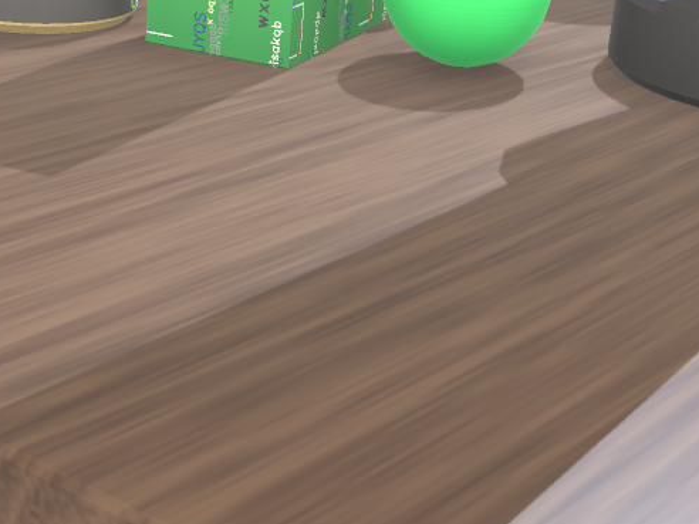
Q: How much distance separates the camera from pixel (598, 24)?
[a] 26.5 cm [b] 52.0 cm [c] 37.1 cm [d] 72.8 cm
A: [d]
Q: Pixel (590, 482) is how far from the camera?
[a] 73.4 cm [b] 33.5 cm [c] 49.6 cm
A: [b]
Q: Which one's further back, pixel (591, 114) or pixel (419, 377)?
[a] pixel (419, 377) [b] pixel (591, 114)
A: [b]
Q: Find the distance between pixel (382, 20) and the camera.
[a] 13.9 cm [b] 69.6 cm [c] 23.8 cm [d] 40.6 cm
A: [b]
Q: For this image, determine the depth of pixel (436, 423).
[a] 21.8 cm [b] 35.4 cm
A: [b]
